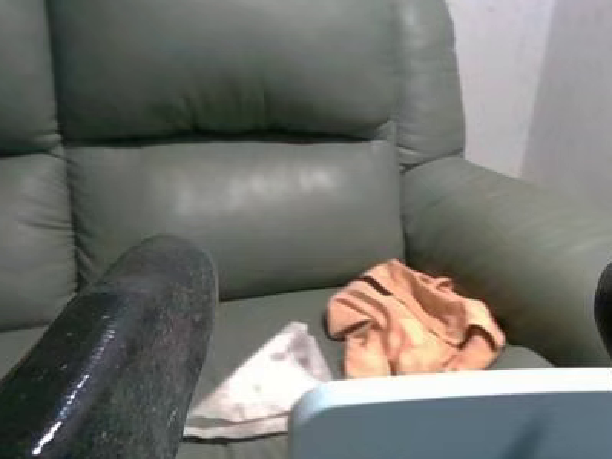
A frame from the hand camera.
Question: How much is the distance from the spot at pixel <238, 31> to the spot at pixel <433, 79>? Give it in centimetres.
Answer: Somewhere around 37.0 cm.

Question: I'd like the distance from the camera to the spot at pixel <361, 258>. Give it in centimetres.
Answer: Roughly 98.5 cm.

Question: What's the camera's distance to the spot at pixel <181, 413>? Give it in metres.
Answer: Maybe 0.089 m.

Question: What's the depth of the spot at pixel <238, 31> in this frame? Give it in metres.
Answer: Approximately 0.901 m.

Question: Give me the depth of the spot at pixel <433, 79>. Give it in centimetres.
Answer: I'd estimate 108.2 cm.

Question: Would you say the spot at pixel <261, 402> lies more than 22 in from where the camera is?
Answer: yes

